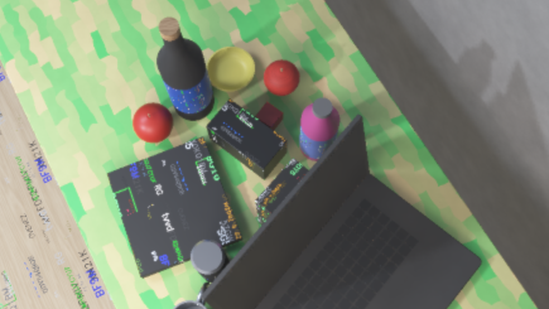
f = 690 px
distance camera the laptop at pixel x=342, y=281
I need it in m. -> 1.153 meters.
Give an estimate of the distance between the block at pixel x=270, y=116 and the laptop at pixel x=342, y=281. I need it in m. -> 0.305 meters.
Under 2.2 meters from the camera, the block at pixel x=270, y=116? Return a boolean. -> True
what's the real distance the bottle at pixel x=184, y=72 to the can at pixel x=208, y=259
I need it in m. -> 0.289 meters.
Tell me how far into the scene the bottle at pixel x=184, y=72 sits, measured from the camera. I need it in m. -> 1.060 meters.
